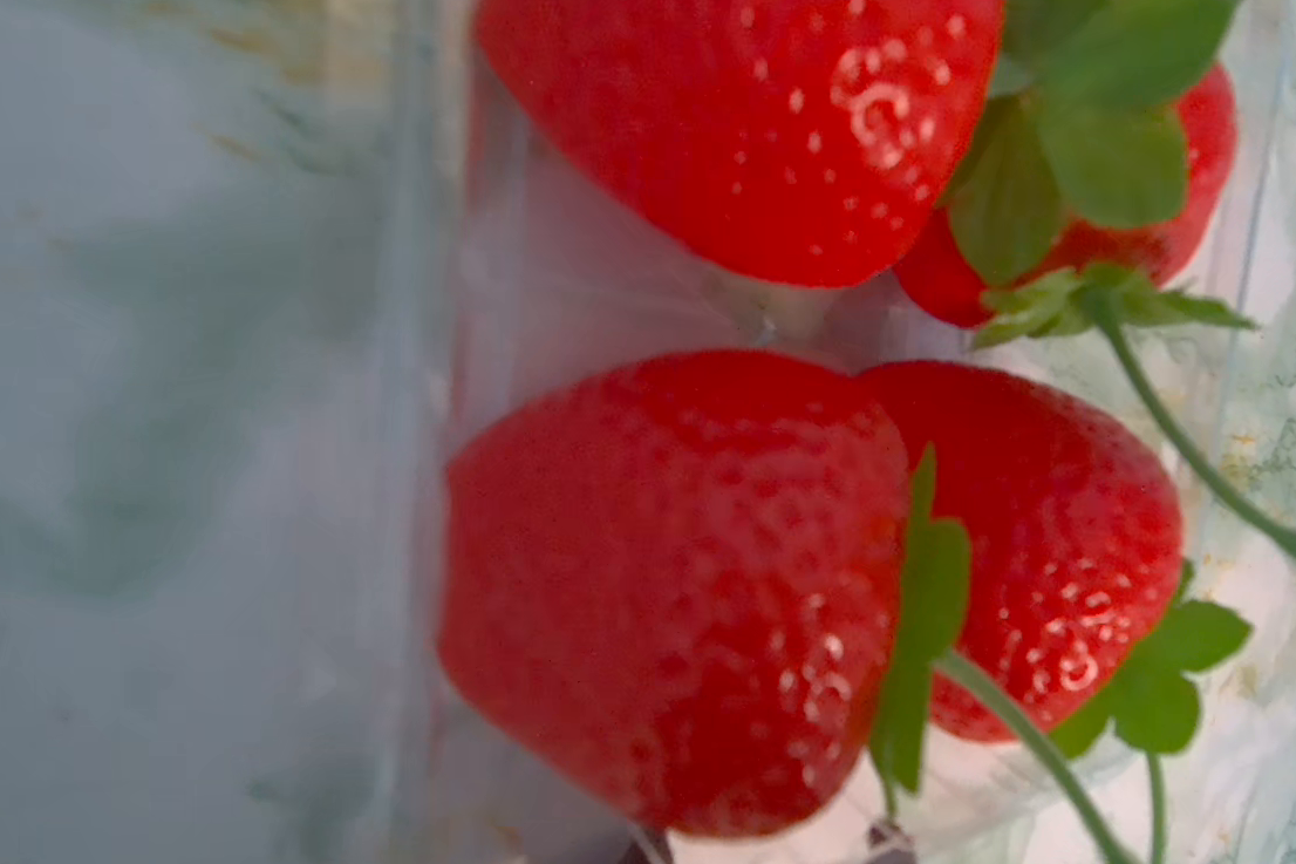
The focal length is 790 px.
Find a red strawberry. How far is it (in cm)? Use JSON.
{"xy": [738, 8], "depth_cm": 6.1}
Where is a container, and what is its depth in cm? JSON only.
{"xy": [457, 854], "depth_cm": 8.3}
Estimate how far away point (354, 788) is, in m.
0.076
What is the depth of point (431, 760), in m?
0.079
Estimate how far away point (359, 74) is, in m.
0.066
